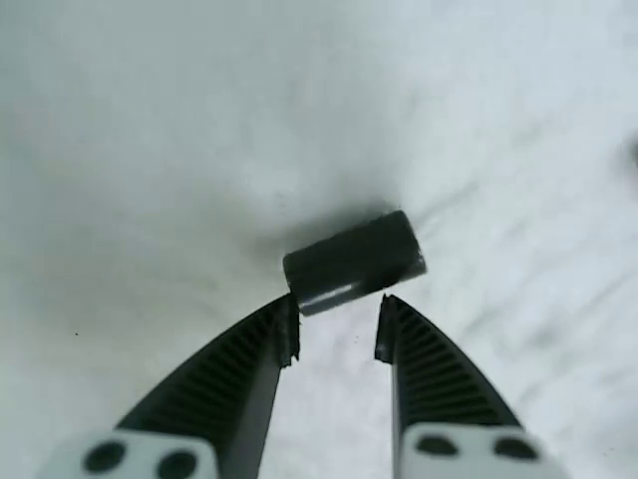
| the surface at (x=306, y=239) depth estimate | 13.0 cm. |
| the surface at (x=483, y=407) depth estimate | 8.7 cm. |
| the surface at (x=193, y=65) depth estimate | 10.4 cm. |
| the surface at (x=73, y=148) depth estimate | 11.5 cm. |
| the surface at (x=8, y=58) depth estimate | 10.4 cm. |
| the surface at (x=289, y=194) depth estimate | 12.1 cm. |
